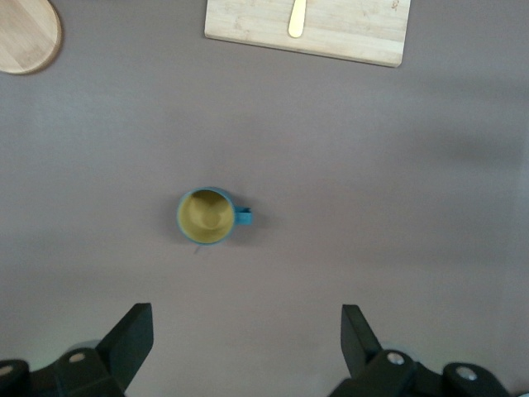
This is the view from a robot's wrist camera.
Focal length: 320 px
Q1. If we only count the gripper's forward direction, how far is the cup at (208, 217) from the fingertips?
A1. approx. 34.3 cm

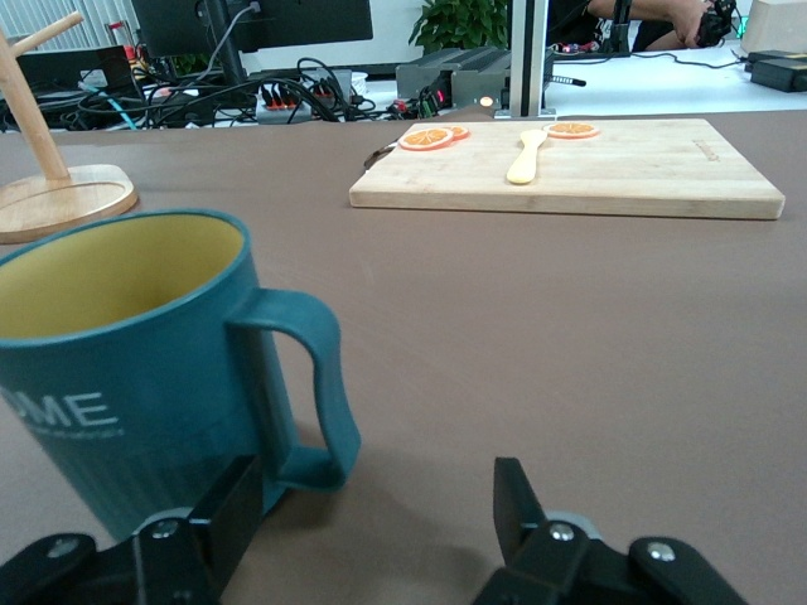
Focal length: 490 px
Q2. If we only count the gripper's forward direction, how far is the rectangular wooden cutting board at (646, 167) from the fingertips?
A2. approx. 26.5 cm

